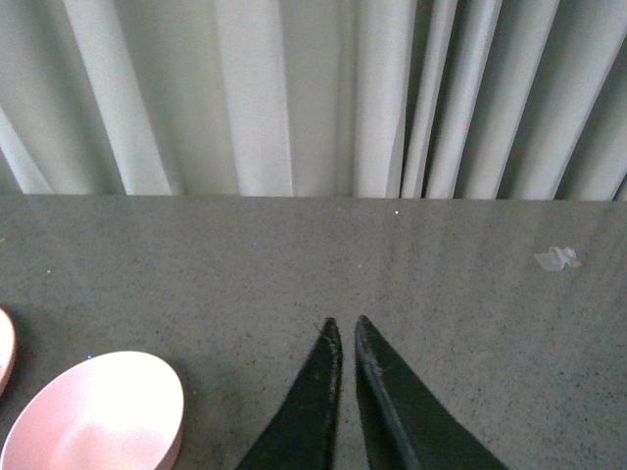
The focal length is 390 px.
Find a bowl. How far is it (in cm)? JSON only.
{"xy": [110, 415], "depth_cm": 31.8}
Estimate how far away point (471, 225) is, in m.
0.55
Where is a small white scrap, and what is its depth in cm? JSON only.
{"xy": [554, 259], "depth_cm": 48.9}
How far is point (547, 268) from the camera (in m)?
0.48
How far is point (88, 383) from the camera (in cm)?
31.6
